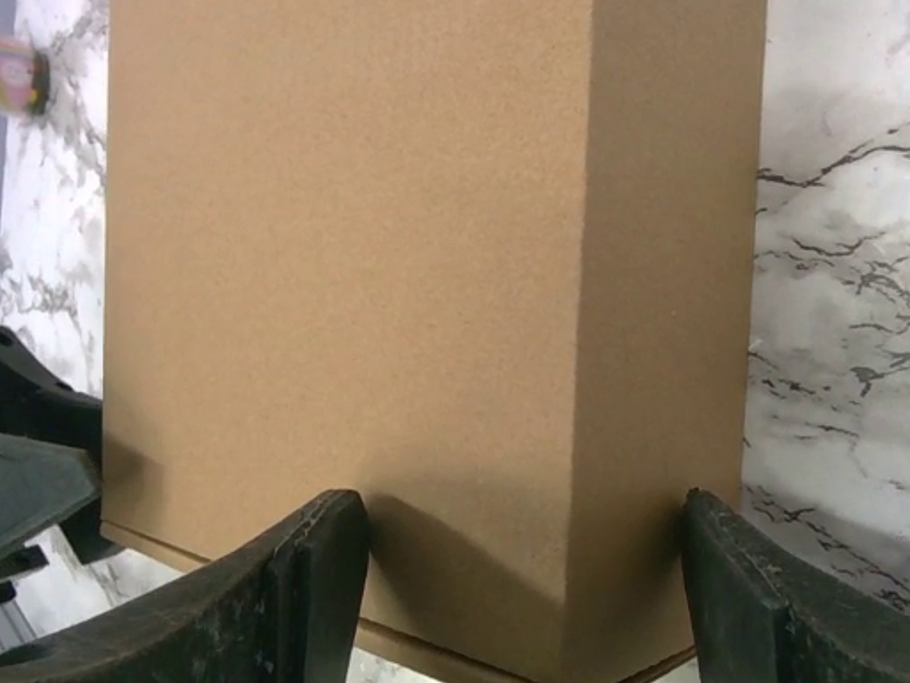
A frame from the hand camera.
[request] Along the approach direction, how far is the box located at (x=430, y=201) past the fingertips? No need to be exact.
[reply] around 4 cm
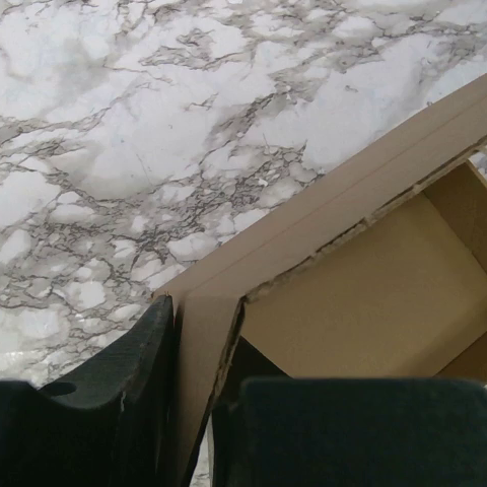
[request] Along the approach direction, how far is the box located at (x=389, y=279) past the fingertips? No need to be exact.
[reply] around 13 cm
